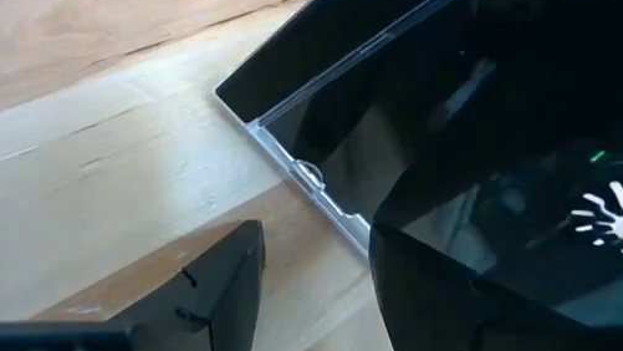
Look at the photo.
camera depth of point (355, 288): 14 centimetres
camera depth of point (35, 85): 9 centimetres
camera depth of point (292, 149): 11 centimetres
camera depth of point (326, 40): 9 centimetres
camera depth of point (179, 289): 7 centimetres
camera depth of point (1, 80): 9 centimetres
